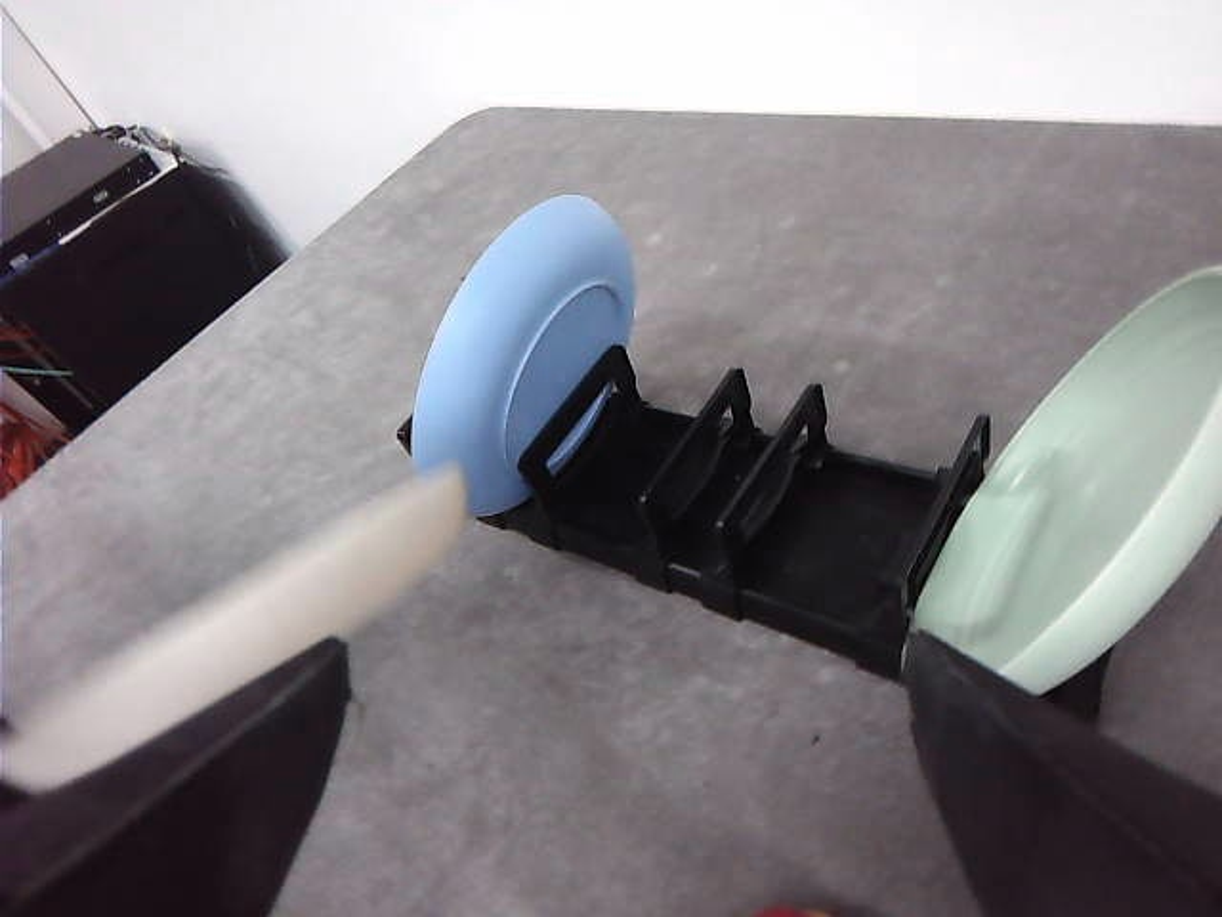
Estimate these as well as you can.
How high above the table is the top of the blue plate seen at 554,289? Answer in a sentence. It reaches 18.5 centimeters.
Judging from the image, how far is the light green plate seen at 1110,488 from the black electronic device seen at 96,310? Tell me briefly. roughly 168.8 centimeters
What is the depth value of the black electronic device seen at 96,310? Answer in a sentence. The depth is 156.0 centimeters.
